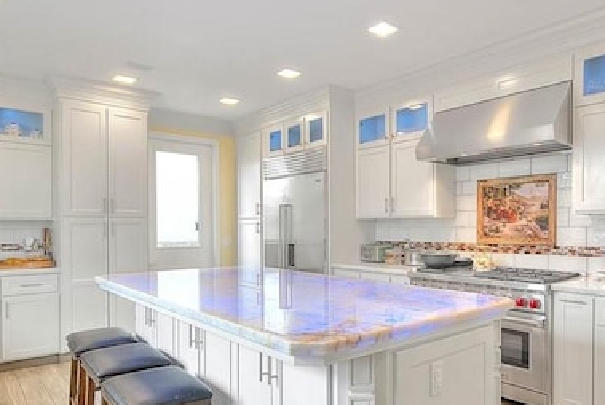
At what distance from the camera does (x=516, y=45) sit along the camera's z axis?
359 cm

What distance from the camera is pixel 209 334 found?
2.43 meters

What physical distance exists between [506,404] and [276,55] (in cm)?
338

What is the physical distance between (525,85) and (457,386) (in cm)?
266

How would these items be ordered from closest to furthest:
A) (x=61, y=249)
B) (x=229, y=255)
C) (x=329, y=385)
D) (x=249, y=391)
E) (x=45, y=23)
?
1. (x=329, y=385)
2. (x=249, y=391)
3. (x=45, y=23)
4. (x=61, y=249)
5. (x=229, y=255)

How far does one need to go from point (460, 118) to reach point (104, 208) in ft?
12.3

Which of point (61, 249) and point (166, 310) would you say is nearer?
point (166, 310)

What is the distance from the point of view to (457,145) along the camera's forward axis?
3.83 metres

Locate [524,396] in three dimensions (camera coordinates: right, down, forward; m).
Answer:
(1.57, 1.38, 3.05)

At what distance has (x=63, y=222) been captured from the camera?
16.7 feet

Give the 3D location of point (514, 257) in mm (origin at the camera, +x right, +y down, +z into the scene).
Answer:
(1851, 477, 3848)

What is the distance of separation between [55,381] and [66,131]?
2.41 meters

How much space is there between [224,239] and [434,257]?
11.4 ft

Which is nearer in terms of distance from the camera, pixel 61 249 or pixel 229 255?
pixel 61 249

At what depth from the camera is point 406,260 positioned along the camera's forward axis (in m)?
4.87

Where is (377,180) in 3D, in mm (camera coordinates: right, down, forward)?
(804, -217, 4887)

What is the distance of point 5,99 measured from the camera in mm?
5189

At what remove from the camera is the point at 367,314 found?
175 cm

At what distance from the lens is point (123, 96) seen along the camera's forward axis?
5.46 metres

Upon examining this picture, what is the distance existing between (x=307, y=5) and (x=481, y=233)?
2.40 metres

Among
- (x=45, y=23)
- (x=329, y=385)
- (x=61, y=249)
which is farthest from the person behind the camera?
(x=61, y=249)

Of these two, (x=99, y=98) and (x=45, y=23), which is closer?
(x=45, y=23)

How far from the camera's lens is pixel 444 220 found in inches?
178
